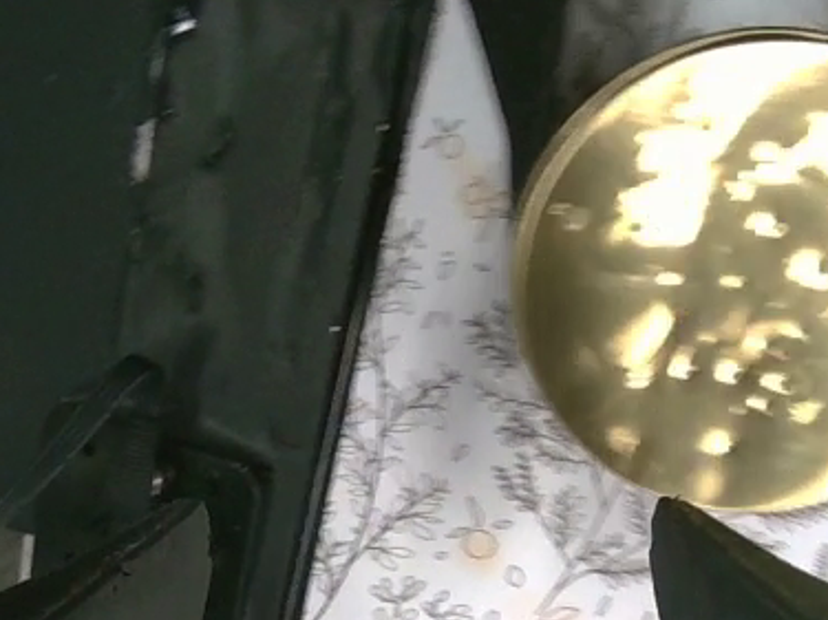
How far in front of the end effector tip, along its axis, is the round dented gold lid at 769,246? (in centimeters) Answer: Counting only the direction the gripper points, the round dented gold lid at 769,246 is ahead of the jaw tips by 3.9 cm.
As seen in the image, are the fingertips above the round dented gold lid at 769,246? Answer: No.
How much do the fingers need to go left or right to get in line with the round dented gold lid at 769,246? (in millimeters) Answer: Seen from the wrist camera, the round dented gold lid at 769,246 is offset from the fingertips by 60 mm to the right.
